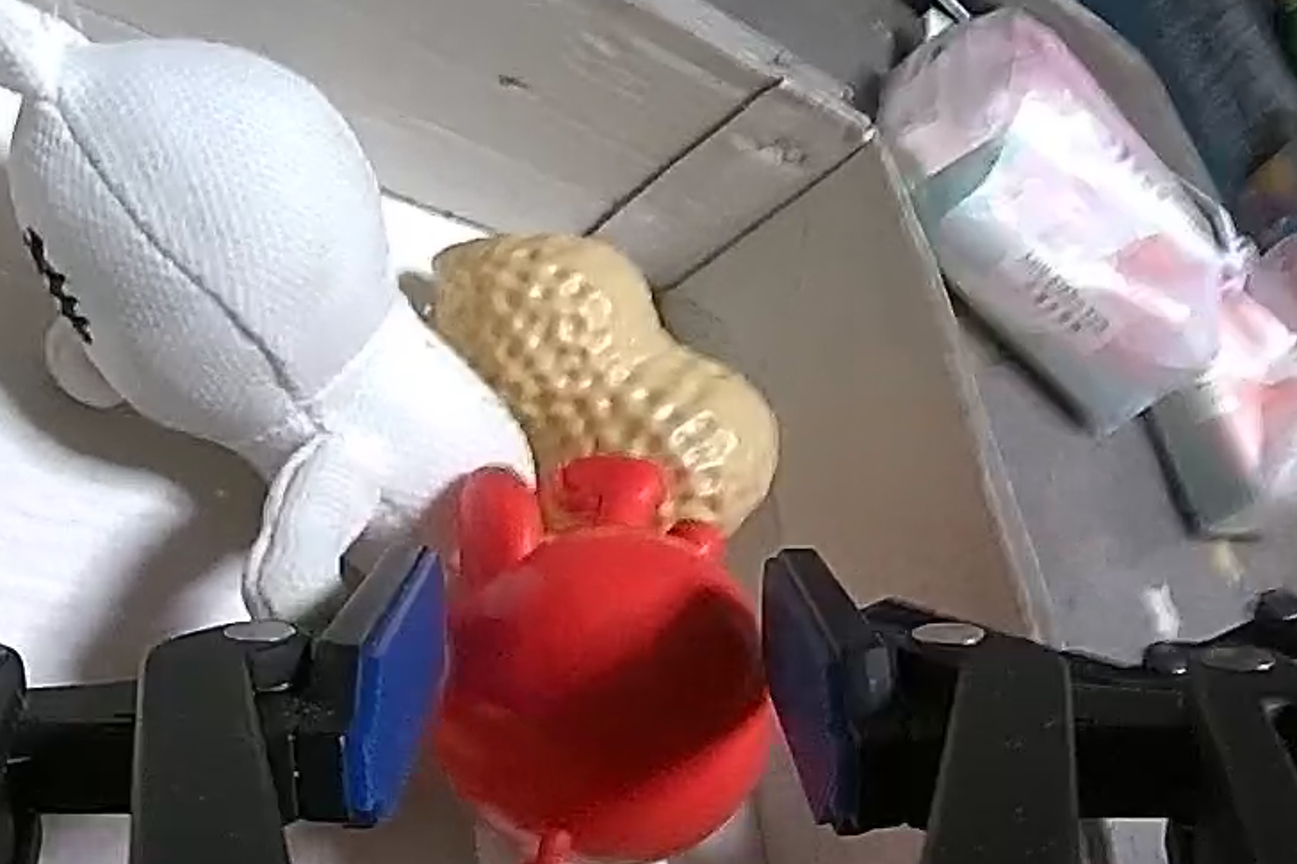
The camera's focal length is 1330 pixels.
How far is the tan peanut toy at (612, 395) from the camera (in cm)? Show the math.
Real span ~ 6.8 cm
Endpoints: (465, 243), (738, 524)
Apparent span = sqrt((738 - 465)**2 + (524 - 243)**2) = 392 px
Depth = focal length * real span / apparent span = 1330 * 6.8 / 392 = 23.1 cm
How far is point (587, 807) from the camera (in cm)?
14.3
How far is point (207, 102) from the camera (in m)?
0.169
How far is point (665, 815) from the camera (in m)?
0.145
